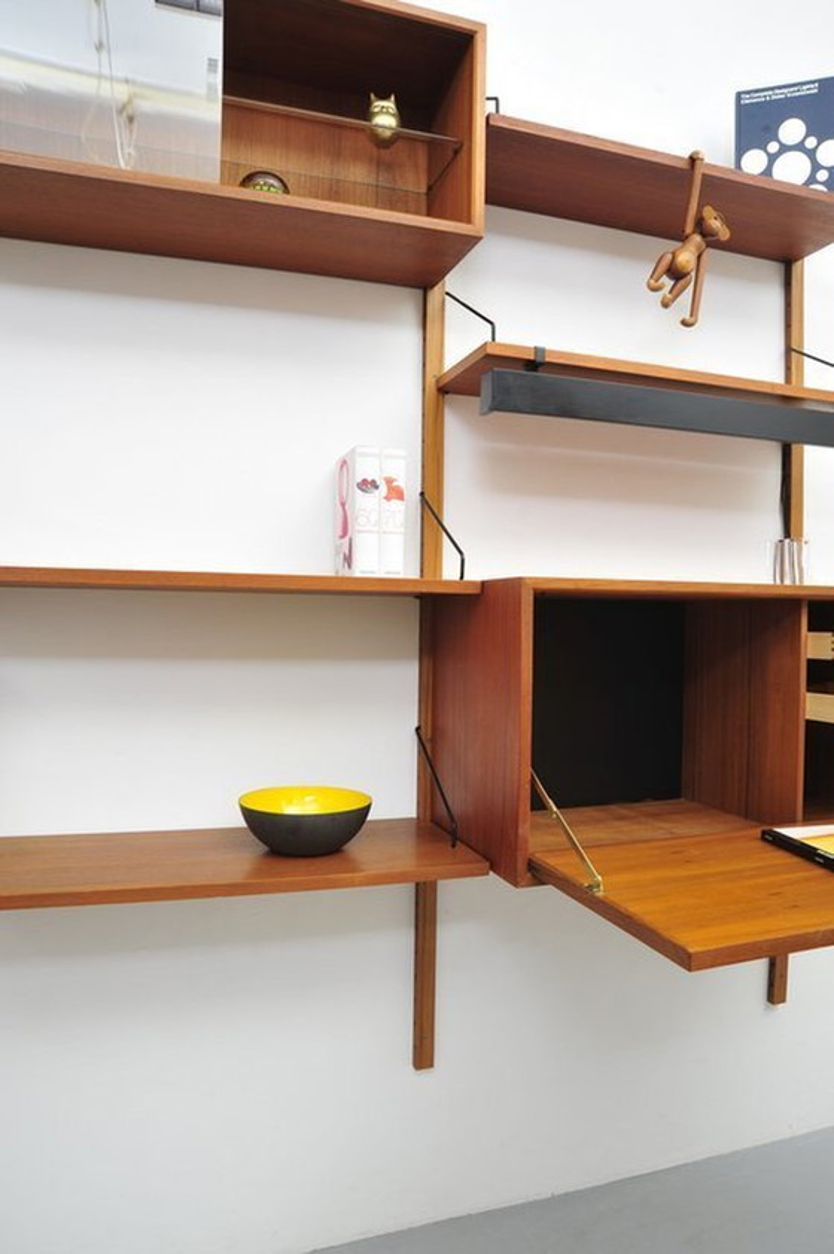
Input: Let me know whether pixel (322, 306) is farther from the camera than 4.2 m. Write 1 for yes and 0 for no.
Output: 0
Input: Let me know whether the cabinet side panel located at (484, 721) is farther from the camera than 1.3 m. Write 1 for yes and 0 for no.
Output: 1
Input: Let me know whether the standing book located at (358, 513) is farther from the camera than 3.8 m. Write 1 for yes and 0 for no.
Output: 0
